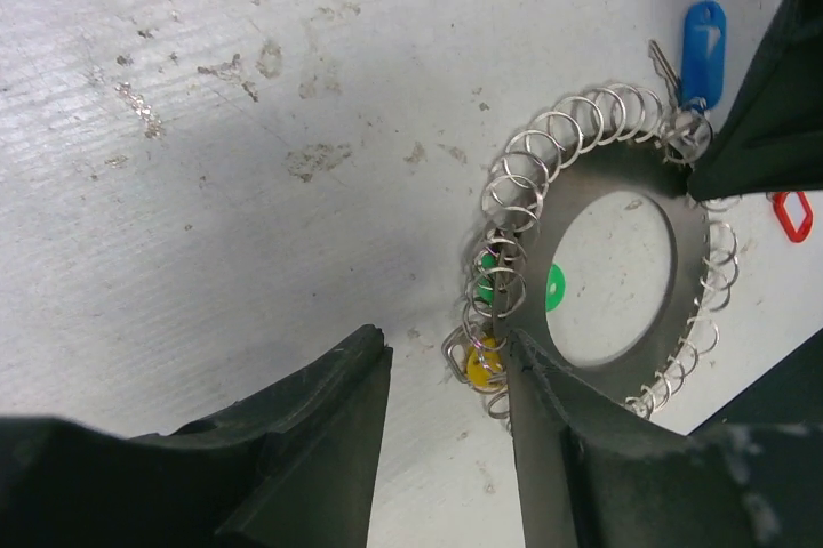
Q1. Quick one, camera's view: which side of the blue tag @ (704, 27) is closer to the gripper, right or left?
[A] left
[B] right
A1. [A]

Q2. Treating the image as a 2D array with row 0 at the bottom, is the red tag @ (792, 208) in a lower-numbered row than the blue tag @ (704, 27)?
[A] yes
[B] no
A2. [A]

